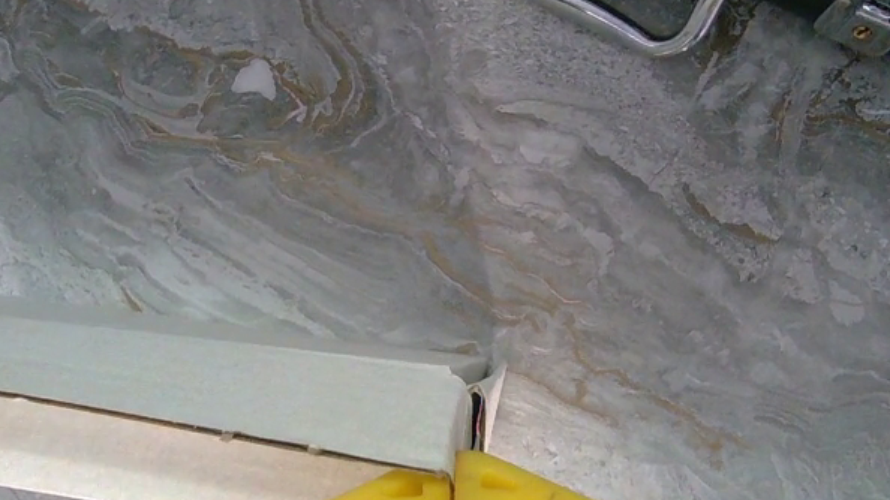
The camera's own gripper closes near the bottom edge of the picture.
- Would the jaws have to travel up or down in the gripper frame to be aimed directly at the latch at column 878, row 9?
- Up.
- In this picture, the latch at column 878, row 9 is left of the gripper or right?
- Right.
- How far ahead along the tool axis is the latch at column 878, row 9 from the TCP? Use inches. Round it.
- Roughly 6 inches.
